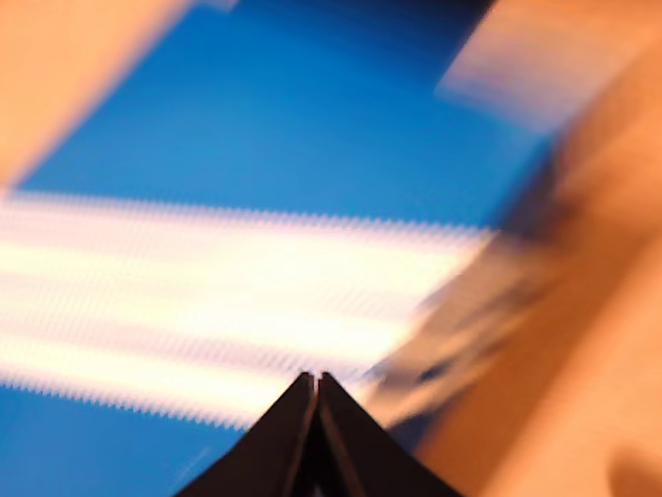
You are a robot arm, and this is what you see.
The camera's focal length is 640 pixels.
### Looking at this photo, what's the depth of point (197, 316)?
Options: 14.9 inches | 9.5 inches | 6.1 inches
9.5 inches

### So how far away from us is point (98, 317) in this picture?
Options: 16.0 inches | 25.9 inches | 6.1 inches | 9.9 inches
9.9 inches

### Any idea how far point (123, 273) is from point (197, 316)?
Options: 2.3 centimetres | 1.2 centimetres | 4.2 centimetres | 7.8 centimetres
4.2 centimetres

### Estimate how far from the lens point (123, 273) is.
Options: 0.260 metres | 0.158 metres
0.260 metres

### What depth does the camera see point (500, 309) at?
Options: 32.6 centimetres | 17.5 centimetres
32.6 centimetres

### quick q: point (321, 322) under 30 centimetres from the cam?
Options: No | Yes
Yes

